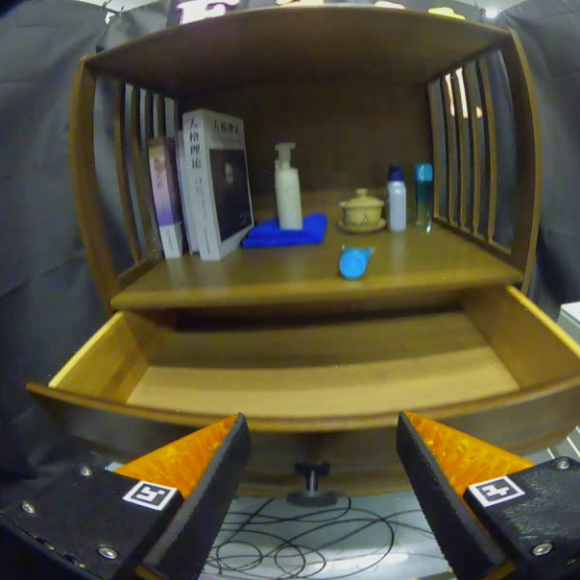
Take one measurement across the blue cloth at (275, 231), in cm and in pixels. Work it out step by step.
True size ≈ 13.2 cm
Edges: (248, 234), (325, 227)
Size in the image = √((325 − 248)² + (234 − 227)²) = 77 px
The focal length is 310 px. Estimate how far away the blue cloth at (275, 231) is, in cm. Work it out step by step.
Distance = focal length × true size ÷ size in the image = 310 × 13.2 ÷ 77 = 53.1 cm
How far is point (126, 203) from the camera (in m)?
0.385
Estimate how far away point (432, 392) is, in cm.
31.3
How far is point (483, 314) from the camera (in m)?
0.393
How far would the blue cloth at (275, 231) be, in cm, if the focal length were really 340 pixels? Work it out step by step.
Distance = focal length × true size ÷ size in the image = 340 × 13.2 ÷ 77 = 58.3 cm
